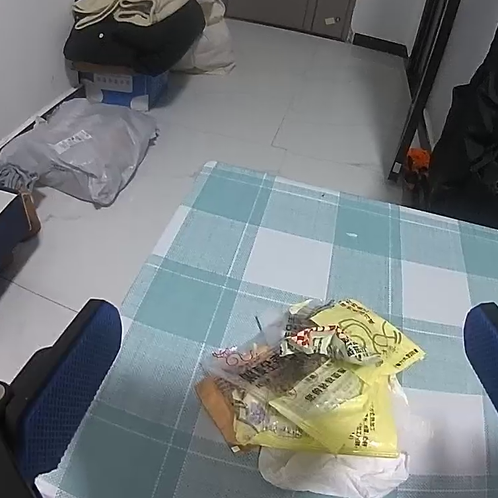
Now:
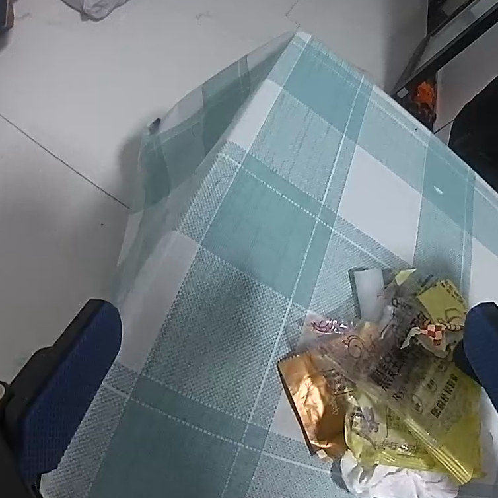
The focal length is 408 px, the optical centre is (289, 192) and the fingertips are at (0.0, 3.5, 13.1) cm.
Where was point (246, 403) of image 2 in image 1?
[172, 415]
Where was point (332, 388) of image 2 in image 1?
[226, 394]
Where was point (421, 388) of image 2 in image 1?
[301, 382]
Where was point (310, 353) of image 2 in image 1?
[212, 374]
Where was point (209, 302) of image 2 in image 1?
[141, 352]
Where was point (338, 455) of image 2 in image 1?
[255, 451]
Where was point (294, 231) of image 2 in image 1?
[205, 299]
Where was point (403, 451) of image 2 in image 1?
[285, 433]
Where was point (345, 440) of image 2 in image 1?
[235, 429]
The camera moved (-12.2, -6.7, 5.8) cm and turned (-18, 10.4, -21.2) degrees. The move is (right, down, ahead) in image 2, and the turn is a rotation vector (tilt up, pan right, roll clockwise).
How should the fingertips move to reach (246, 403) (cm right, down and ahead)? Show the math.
Match in image 1: (172, 415)
Lens distortion: too large to triangulate
Estimated depth ≈ 16.1 cm
Right of the camera ≈ -1.9 cm
Down from the camera ≈ 9.2 cm
Offset = (right, down, depth) − fingertips = (-1.9, 9.2, 16.1) − (0.0, 3.5, 13.1) = (-1.9, 5.7, 3.0) cm
Between the fingers? no
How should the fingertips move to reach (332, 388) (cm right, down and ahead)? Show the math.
Match in image 1: (226, 394)
Lens distortion: too large to triangulate
Estimated depth ≈ 16.6 cm
Right of the camera ≈ 1.9 cm
Down from the camera ≈ 8.7 cm
Offset = (right, down, depth) − fingertips = (1.9, 8.7, 16.6) − (0.0, 3.5, 13.1) = (1.9, 5.2, 3.5) cm
Between the fingers? no
